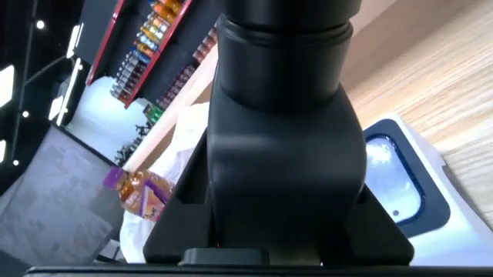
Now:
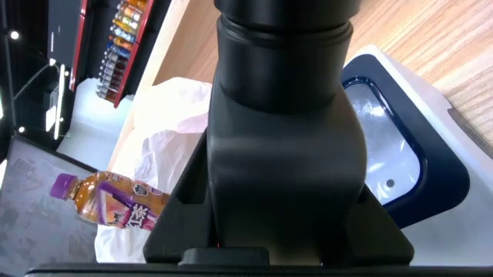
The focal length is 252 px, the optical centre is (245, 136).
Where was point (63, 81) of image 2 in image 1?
[76, 74]
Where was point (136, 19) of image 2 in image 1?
[163, 30]
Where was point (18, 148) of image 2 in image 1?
[53, 136]
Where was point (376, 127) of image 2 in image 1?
[390, 171]
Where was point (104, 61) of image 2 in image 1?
[124, 63]
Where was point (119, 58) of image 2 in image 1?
[139, 63]
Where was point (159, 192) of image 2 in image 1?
hidden
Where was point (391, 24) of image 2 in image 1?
[406, 91]
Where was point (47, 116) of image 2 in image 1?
[52, 105]
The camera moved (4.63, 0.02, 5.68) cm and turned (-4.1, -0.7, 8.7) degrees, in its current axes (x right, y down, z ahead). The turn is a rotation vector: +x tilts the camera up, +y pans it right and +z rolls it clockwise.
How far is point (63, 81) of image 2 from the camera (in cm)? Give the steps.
Match in image 1: (76, 74)
Lens distortion: small
Corrected for the turn = (76, 74) rotated by (4.1, 0.7, -8.7) degrees = (69, 82)
Disparity in x = 69 - 63 = 6 px, too small to triangulate
Estimated depth ≈ 344.0 cm
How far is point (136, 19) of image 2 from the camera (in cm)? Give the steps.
Match in image 1: (163, 30)
Lens distortion: small
Corrected for the turn = (163, 30) rotated by (4.1, 0.7, -8.7) degrees = (147, 23)
Disparity in x = 147 - 136 = 11 px
Pixels from centre = 147 - 245 = -98 px
Depth = (focal length * move right - pixels from centre * move ahead) / disparity = (252 * 4.63 - (-98) * 5.68) / 11 = (1166.76 - (-556.64)) / 11 = 1723.4 / 11 = 156.7 cm
